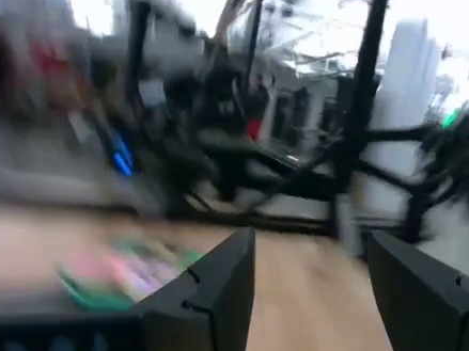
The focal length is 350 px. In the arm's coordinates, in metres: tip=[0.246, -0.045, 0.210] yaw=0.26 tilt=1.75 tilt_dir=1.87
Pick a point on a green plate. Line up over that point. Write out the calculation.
Green plate: at (123, 271)
Going straight down, the gripper lands: below the picture
Error right in the picture ~ -0.169 m
Error up in the picture ~ 0.285 m
Picture right, in the arm's axes = (cos(yaw), sin(yaw)) = (cos(0.26), sin(0.26)) = (0.966, 0.257)
Picture up, in the arm's axes = (-sin(yaw), cos(yaw)) = (-0.257, 0.966)
Move = error right * picture right + error up * picture up = -0.169 * (0.966, 0.257) + 0.285 * (-0.257, 0.966) = (-0.236, 0.232) m
New position = tip + move = (0.246, -0.045) + (-0.236, 0.232) = (0.010, 0.187) m
Length of the move = sqrt((-0.236)**2 + 0.232**2) = 0.331 m
Lined up before moving (within 0.02 m)? 0.331 >= 0.02, so no
